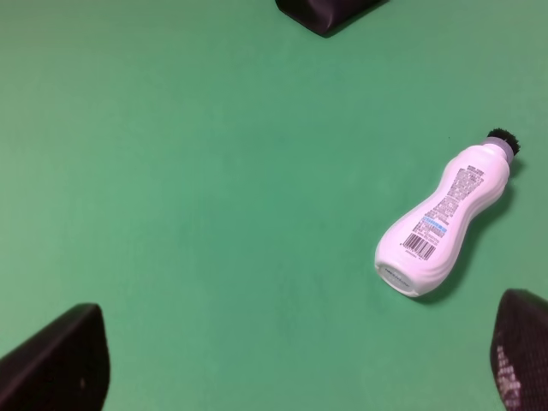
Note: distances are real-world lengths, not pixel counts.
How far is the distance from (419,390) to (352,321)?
58 millimetres

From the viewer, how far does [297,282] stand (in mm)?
368

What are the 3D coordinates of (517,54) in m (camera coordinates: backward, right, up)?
(-0.462, 0.210, 0.136)

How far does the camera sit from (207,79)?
0.463 metres

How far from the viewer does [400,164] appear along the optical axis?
1.350 ft

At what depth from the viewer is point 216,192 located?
408mm

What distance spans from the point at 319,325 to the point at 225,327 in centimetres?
6.4

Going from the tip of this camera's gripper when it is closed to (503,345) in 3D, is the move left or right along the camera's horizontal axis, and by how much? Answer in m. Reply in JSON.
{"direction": "right", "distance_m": 0.038}

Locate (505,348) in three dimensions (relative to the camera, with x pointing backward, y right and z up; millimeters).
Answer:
(-95, 41, -25)

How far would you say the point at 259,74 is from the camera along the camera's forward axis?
46.4 centimetres

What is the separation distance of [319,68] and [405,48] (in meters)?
0.080

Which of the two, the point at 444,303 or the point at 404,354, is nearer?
the point at 444,303

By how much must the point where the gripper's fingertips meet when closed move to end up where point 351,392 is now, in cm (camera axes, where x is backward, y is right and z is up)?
(-20.4, 4.2, -8.5)

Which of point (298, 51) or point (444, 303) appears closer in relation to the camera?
point (444, 303)

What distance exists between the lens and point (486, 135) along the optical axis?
1.382ft

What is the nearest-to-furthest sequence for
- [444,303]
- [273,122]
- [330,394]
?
1. [444,303]
2. [330,394]
3. [273,122]

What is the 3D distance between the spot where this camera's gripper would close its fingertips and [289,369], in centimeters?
22.5

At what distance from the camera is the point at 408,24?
1.597 ft

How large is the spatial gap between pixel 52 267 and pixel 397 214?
10.12 inches

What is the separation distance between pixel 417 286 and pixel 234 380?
5.23 inches

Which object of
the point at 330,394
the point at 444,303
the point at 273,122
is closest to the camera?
the point at 444,303

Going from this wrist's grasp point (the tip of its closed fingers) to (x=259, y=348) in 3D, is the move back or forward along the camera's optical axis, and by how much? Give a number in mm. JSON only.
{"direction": "forward", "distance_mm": 222}

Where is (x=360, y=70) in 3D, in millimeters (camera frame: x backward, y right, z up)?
(-461, 72, 122)

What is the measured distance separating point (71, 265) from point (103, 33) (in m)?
0.237

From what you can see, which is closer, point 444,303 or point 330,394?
point 444,303

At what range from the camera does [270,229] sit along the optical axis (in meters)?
0.390

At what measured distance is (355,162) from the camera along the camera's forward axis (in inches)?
16.33
